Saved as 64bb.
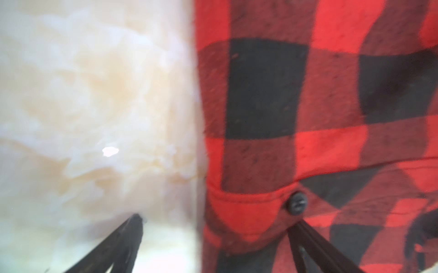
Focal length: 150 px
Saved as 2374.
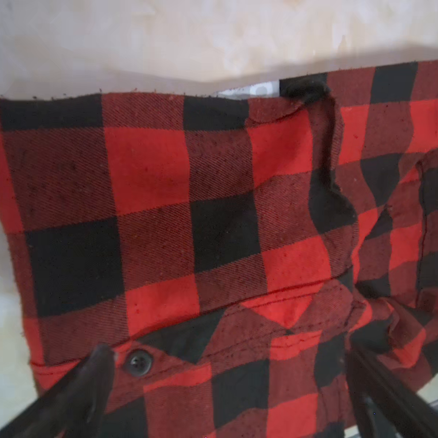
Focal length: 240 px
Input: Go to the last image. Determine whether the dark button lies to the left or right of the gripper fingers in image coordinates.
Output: left
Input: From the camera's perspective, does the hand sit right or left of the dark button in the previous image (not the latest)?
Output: left
